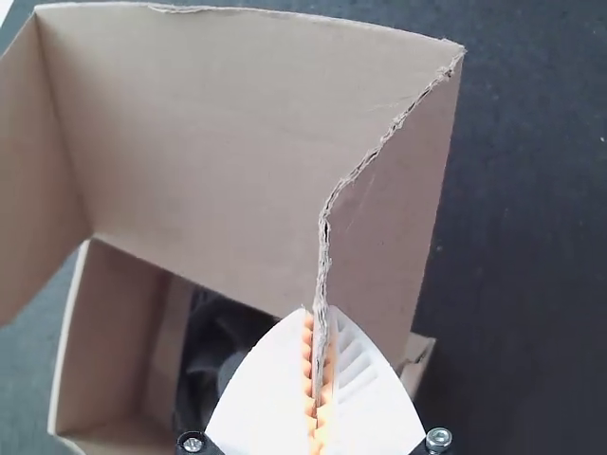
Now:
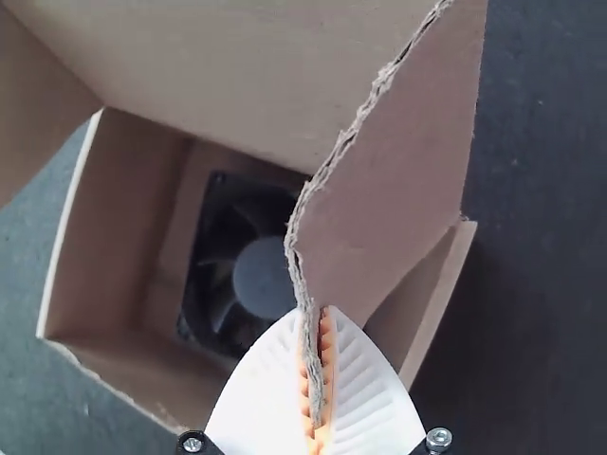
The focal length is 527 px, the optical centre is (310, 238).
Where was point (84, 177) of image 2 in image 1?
[80, 298]
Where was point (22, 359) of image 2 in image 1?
[32, 432]
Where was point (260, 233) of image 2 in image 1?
[241, 346]
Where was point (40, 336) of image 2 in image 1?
[51, 432]
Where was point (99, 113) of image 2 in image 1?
[88, 241]
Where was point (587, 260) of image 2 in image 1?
[547, 360]
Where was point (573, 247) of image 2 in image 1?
[534, 350]
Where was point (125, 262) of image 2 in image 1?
[122, 363]
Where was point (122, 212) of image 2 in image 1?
[117, 322]
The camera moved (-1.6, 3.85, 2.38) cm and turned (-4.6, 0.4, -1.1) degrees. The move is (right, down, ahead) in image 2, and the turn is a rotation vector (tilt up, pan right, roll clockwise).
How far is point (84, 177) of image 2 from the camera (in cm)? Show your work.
Match in image 1: (80, 298)
Lens distortion: too large to triangulate
Depth by eye ≈ 22.8 cm
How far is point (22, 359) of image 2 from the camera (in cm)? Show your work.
Match in image 1: (32, 432)
Lens distortion: too large to triangulate
Depth by eye ≈ 35.6 cm
